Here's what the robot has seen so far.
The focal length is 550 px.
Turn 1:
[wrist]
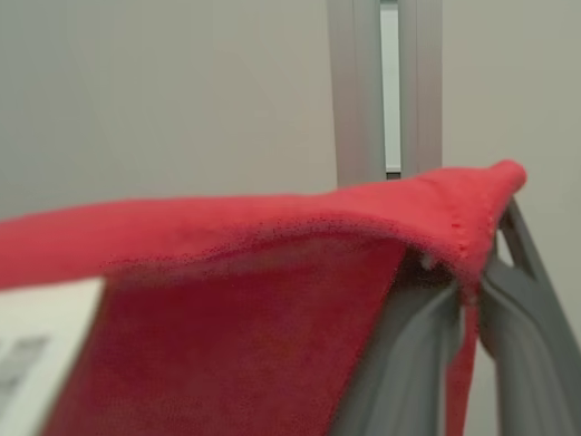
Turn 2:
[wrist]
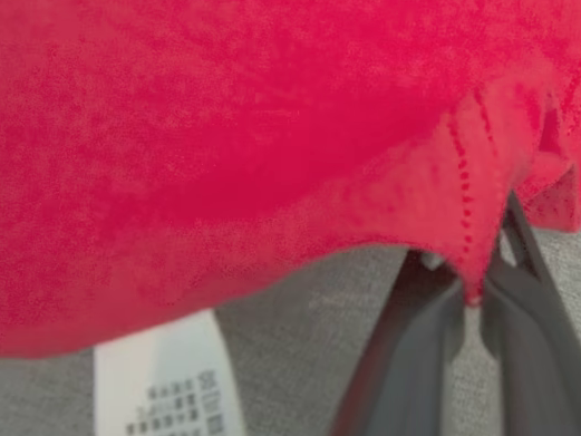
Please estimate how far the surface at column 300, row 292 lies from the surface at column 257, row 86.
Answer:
It's about 54 mm.
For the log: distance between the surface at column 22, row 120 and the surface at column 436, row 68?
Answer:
102 mm or so.
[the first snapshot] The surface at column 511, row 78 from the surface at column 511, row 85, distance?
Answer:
About 5 mm, straight-line.
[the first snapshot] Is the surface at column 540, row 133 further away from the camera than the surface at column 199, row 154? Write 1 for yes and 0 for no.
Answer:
0
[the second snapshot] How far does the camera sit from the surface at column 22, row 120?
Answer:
Depth: 150 mm.
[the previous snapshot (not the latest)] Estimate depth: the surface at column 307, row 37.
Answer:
Looks like 418 mm.
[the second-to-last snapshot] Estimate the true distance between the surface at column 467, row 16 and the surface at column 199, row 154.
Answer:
The distance is about 236 mm.
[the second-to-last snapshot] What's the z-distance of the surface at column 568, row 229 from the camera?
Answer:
Maybe 407 mm.
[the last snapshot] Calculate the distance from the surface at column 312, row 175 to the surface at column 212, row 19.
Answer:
About 50 mm apart.
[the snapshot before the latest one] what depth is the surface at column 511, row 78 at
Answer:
Close to 385 mm.
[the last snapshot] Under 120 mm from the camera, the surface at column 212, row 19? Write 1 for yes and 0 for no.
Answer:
0
